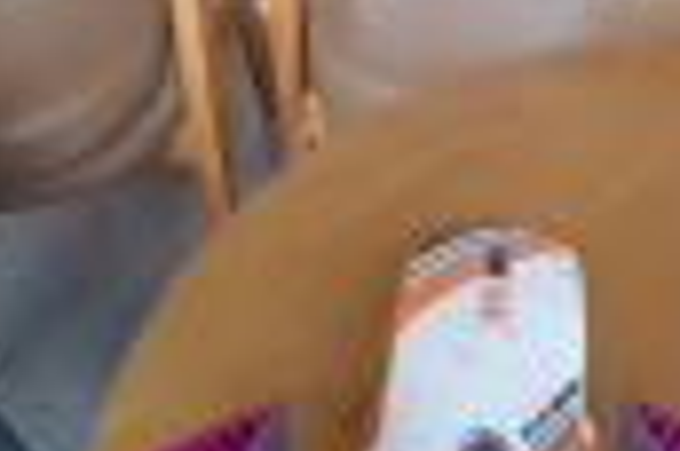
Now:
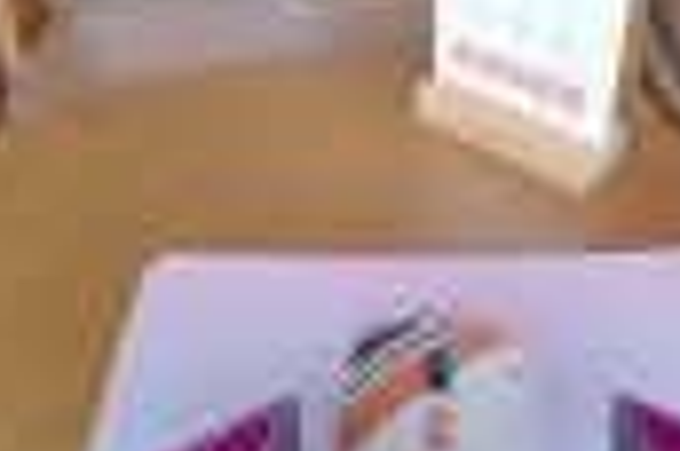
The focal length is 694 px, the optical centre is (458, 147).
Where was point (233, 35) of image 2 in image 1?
[556, 20]
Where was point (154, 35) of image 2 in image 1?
[469, 12]
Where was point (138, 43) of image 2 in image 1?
[454, 18]
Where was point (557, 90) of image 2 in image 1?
out of view
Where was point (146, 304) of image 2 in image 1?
out of view
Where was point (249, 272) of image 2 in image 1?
out of view
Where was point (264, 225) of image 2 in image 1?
out of view
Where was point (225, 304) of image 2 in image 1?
out of view
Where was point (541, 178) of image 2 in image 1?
out of view
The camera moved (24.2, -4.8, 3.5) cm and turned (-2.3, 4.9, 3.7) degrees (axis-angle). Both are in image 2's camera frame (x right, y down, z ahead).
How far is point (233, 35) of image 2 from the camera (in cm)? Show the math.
Same point in image 1: (556, 20)
Lens distortion: too large to triangulate
Estimated depth ~ 62.4 cm
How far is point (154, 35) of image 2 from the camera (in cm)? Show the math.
Same point in image 1: (469, 12)
Lens distortion: too large to triangulate
Estimated depth ~ 62.5 cm
